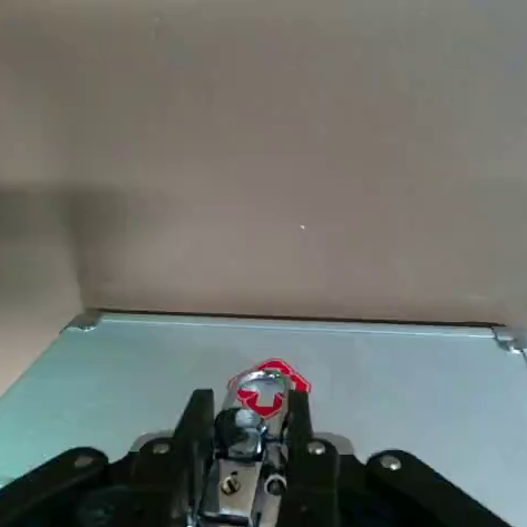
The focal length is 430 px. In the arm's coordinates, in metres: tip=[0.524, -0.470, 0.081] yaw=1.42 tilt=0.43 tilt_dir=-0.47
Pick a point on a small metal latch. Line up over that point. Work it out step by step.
Small metal latch: at (514, 340)
Going straight down, the gripper lands at: (256, 397)
Offset right in the picture ≈ 0.109 m
Offset up in the picture ≈ -0.005 m, ignoring height (the point only appears above the landing spot because of the viewpoint)
Picture right, in the arm's axes = (cos(yaw), sin(yaw)) = (cos(1.42), sin(1.42)) = (0.150, 0.989)
Picture up, in the arm's axes = (-sin(yaw), cos(yaw)) = (-0.989, 0.150)
Move = offset right × picture right + offset up × picture up = 0.109 × (0.150, 0.989) + (-0.005) × (-0.989, 0.150) = (0.021, 0.107) m
New position = tip + move = (0.524, -0.470) + (0.021, 0.107) = (0.545, -0.363) m
Length of the move = √(0.021² + 0.107²) = 0.109 m
Lined up to begin with (within 0.02 m)? 0.109 ≥ 0.02, so no
